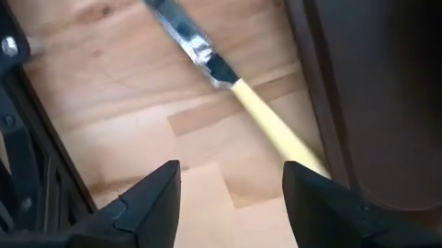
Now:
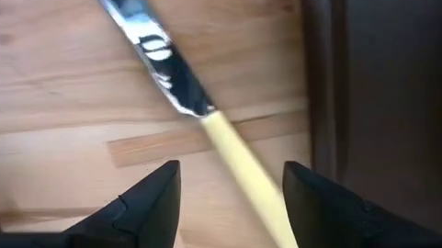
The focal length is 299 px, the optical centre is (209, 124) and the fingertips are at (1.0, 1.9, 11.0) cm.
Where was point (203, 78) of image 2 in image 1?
[229, 60]
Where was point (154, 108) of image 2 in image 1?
[198, 86]
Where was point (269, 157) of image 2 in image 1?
[284, 111]
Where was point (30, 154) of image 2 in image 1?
[115, 135]
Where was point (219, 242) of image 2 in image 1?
[257, 187]
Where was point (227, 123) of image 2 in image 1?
[250, 90]
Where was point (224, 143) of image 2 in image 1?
[251, 105]
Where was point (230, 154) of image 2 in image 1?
[256, 114]
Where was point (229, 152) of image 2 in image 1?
[255, 112]
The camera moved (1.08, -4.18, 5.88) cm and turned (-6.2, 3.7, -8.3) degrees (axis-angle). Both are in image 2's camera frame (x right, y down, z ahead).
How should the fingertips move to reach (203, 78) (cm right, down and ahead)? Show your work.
Match in image 1: (229, 60)
Lens distortion: small
With the camera's turn undone = (229, 60) rotated by (6.2, -3.7, 8.3) degrees = (222, 28)
Shift in y = 28 - 78 = -50 px
Pixels from centre = 28 - 124 = -96 px
Depth = (focal length * move down - pixels from centre * move ahead) / shift = (299 * (-4.18) - (-96) * 5.88) / (-50) = (-1249.82 - (-564.48)) / (-50) = -685.34 / (-50) = 13.7 cm
Right of the camera = (x - centre x) * depth / focal length = (203 - 209) * 13.7 / 299 = -0.3 cm
Down from the camera = (y - centre y) * depth / focal length = (78 - 124) * 13.7 / 299 = -2.1 cm
From the fingertips = (right, down, depth) - fingertips = (-0.3, -2.1, 13.7) - (1.0, 1.9, 11.0) = (-1.3, -4.0, 2.7) cm
Between the fingers? no
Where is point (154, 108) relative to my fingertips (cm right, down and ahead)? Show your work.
Match in image 1: (198, 86)
Lens distortion: small
With the camera's turn undone = (198, 86) rotated by (6.2, -3.7, 8.3) degrees = (186, 50)
Shift in y = 50 - 108 = -58 px
Pixels from centre = 50 - 124 = -74 px
Depth = (focal length * move down - pixels from centre * move ahead) / shift = (299 * (-4.18) - (-74) * 5.88) / (-58) = (-1249.82 - (-435.12)) / (-58) = -814.7 / (-58) = 14.0 cm
Right of the camera = (x - centre x) * depth / focal length = (154 - 209) * 14.0 / 299 = -2.6 cm
Down from the camera = (y - centre y) * depth / focal length = (108 - 124) * 14.0 / 299 = -0.7 cm
From the fingertips = (right, down, depth) - fingertips = (-2.6, -0.7, 14.0) - (1.0, 1.9, 11.0) = (-3.6, -2.6, 3.0) cm
Between the fingers? no
